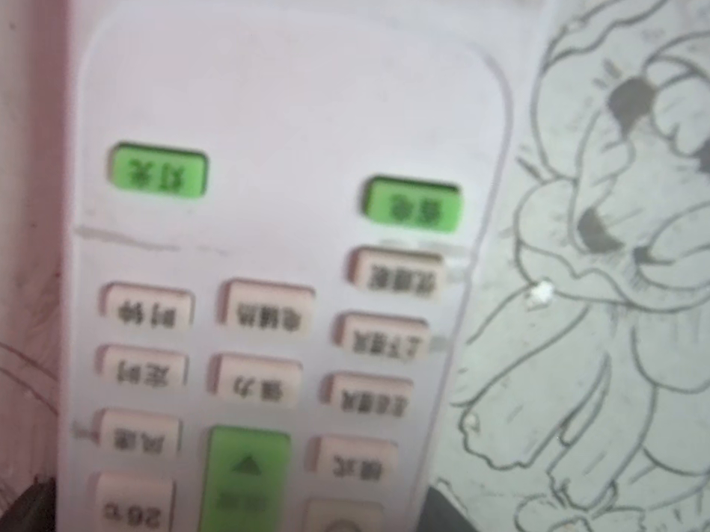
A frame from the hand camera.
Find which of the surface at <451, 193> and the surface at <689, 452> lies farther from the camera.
surface at <689, 452>

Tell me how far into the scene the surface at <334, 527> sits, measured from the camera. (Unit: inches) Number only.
3.1

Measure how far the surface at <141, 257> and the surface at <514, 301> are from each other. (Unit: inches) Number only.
2.5

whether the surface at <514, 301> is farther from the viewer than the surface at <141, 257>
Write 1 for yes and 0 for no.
1

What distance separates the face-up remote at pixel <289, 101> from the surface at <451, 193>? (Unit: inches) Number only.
0.9

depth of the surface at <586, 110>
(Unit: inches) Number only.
3.4

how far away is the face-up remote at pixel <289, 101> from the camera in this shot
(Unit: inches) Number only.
2.2

